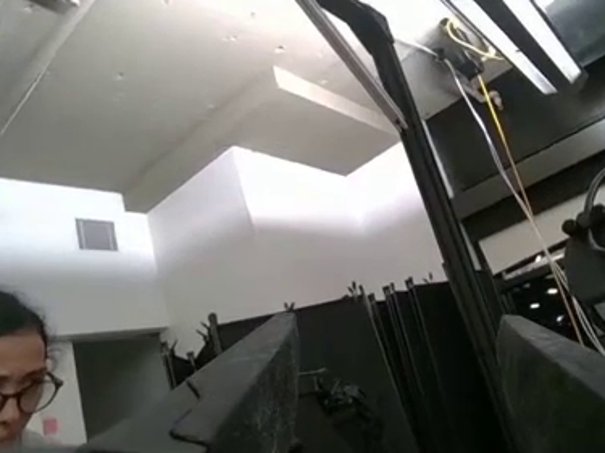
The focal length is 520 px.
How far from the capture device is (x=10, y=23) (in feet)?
8.134

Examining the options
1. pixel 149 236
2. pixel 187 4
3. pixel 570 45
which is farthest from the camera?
pixel 149 236

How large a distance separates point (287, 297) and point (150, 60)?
154.0cm

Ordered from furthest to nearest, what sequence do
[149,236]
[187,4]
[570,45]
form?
[149,236] → [570,45] → [187,4]

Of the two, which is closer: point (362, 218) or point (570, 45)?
point (570, 45)

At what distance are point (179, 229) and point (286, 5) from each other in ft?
5.835

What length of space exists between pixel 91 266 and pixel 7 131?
0.983m

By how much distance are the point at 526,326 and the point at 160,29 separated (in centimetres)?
292.4

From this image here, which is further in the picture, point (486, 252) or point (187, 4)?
point (486, 252)

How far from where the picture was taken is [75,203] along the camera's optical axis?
3781mm

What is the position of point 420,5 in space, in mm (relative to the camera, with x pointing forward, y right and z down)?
(3048, 694, -1294)

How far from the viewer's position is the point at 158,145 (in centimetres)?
363.7

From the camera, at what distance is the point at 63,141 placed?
10.957 ft

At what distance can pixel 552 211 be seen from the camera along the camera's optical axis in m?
3.445

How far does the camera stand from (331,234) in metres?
3.740

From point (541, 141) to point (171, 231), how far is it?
268.7 cm

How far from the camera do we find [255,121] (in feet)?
11.360

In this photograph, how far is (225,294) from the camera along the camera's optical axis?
3495mm

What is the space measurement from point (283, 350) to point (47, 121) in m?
3.420

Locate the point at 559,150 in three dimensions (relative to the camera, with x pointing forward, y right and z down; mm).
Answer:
(3367, 1721, -511)

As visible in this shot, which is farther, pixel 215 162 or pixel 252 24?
pixel 215 162

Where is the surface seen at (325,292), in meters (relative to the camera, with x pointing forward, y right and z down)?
(3.426, 0.156, 0.434)

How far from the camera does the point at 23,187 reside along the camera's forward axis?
3588 mm
